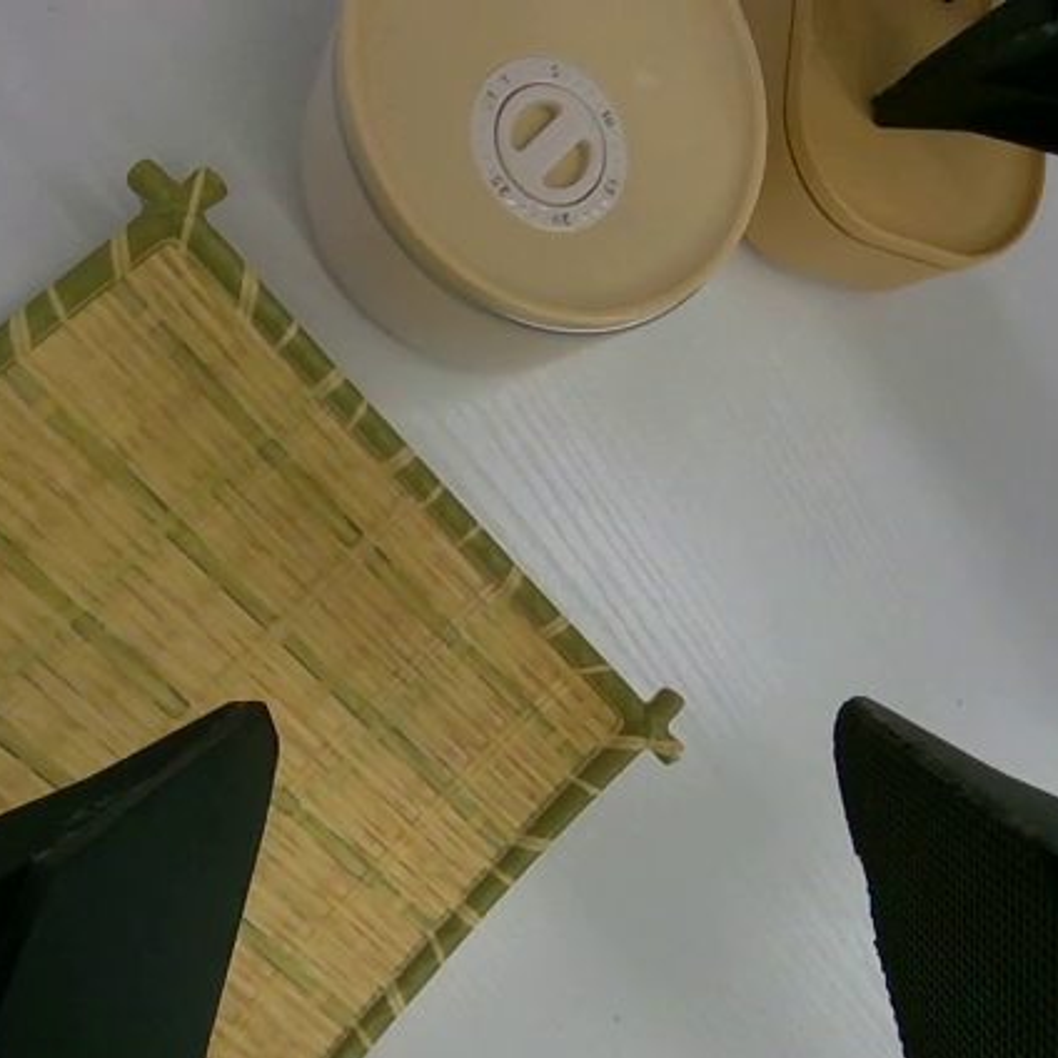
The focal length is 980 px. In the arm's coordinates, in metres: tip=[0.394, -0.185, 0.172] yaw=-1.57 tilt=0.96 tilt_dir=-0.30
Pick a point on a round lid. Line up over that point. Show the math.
Round lid: at (557, 150)
Spot straight below the gripper: (359, 678)
Error right in the picture: about 0.037 m
Error up in the picture: about 0.135 m
Picture right, in the arm's axes = (cos(yaw), sin(yaw)) = (cos(-1.57), sin(-1.57)) = (0.001, -1.000)
Picture up, in the arm's axes = (-sin(yaw), cos(yaw)) = (1.000, 0.001)
Move = error right * picture right + error up * picture up = 0.037 * (0.001, -1.000) + 0.135 * (1.000, 0.001) = (0.135, -0.037) m
New position = tip + move = (0.394, -0.185) + (0.135, -0.037) = (0.529, -0.222) m
Length of the move = sqrt(0.135^2 + (-0.037)^2) = 0.140 m
Lined up before moving (within 0.02 m)? 0.140 >= 0.02, so no
